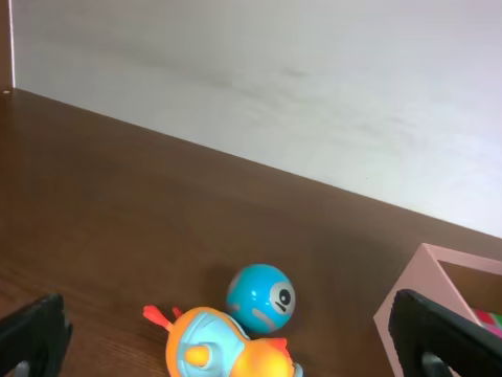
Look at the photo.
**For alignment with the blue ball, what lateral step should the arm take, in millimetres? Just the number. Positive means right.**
23

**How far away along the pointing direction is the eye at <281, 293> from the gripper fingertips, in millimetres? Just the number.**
142

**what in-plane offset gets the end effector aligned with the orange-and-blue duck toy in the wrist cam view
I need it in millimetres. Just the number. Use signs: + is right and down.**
-13, 120

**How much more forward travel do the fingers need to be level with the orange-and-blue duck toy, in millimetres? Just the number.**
82

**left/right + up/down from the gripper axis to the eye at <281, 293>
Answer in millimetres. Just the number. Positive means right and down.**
40, 127

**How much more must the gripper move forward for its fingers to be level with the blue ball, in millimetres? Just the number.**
140

